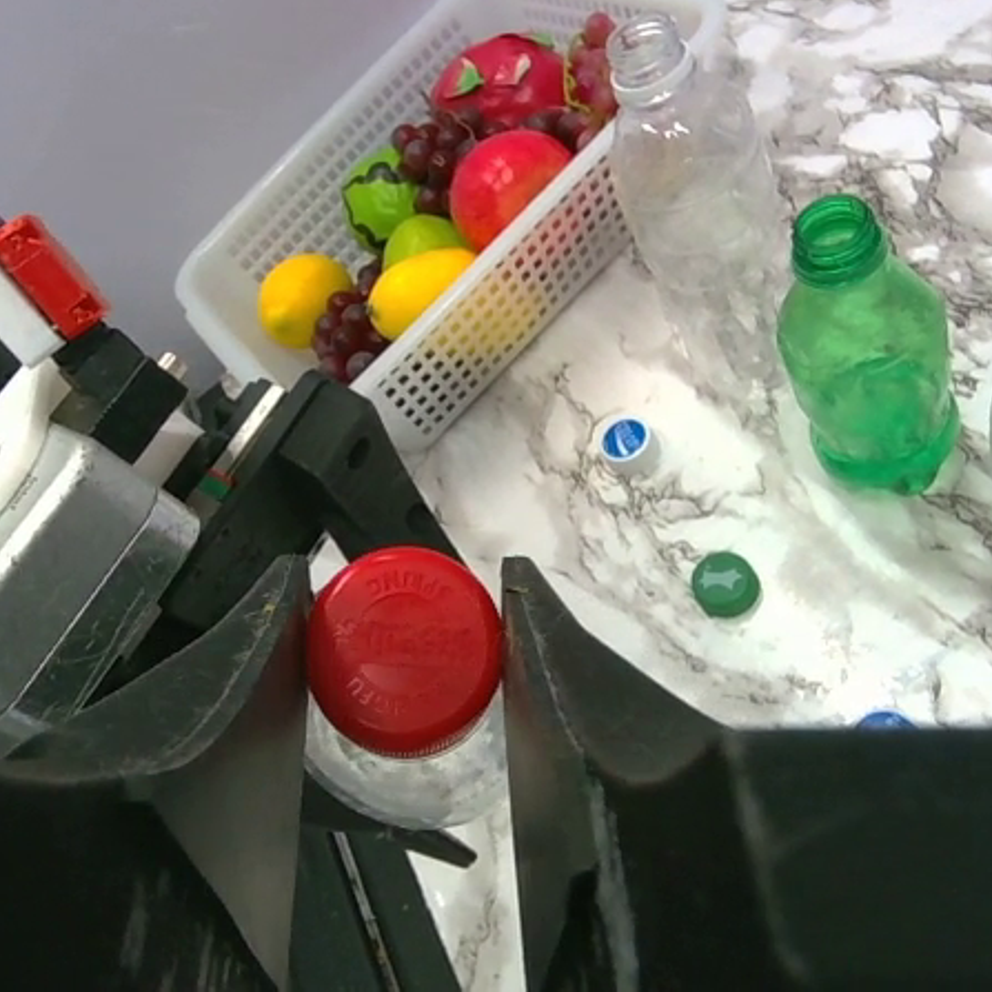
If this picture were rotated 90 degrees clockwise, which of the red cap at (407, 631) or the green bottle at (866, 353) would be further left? the red cap
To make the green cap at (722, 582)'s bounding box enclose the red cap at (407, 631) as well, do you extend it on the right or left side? left
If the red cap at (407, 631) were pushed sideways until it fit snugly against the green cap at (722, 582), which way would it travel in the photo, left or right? right
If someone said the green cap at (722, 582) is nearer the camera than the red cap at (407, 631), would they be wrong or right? wrong
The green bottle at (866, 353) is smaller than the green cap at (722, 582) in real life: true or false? false
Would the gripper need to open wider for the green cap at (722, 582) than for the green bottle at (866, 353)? no
